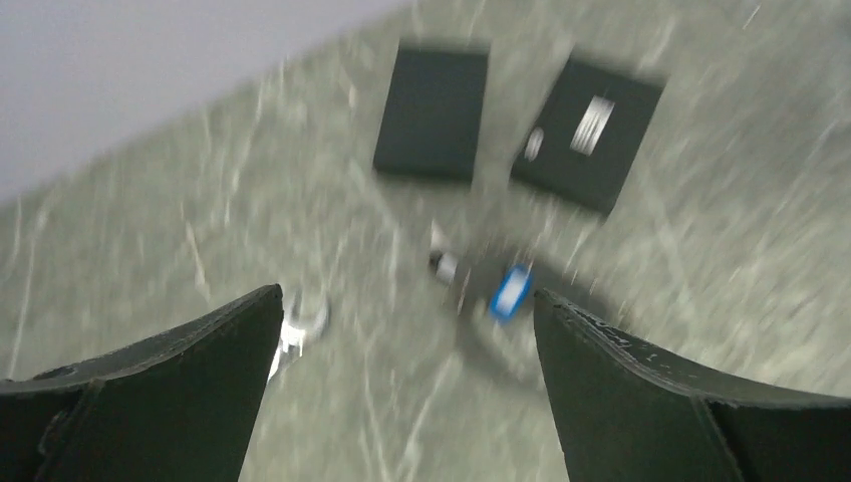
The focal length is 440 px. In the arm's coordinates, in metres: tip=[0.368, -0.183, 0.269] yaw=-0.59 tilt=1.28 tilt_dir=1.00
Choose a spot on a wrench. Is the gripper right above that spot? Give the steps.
Wrench: at (302, 330)
Spot straight below the gripper: (442, 373)
Gap right in the image ~ -0.128 m
Gap up in the image ~ 0.037 m
Image right, in the arm's axes = (cos(yaw), sin(yaw)) = (cos(-0.59), sin(-0.59)) = (0.831, -0.556)
Image up, in the arm's axes = (-sin(yaw), cos(yaw)) = (0.556, 0.831)
Move = gap right * image right + gap up * image up = -0.128 * (0.831, -0.556) + 0.037 * (0.556, 0.831) = (-0.086, 0.102) m
Goal = tip + move = (0.368, -0.183) + (-0.086, 0.102) = (0.282, -0.081) m
Distance to move = sqrt((-0.086)**2 + 0.102**2) = 0.133 m
Lined up (within 0.02 m)? 0.133 >= 0.02, so no
